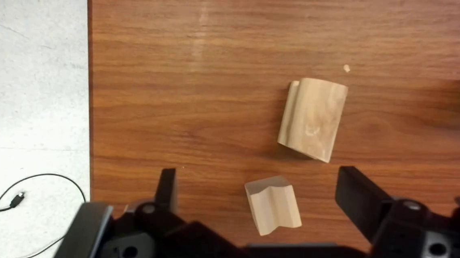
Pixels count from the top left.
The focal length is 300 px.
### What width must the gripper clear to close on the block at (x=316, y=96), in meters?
0.037

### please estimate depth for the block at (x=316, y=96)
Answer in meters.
0.187

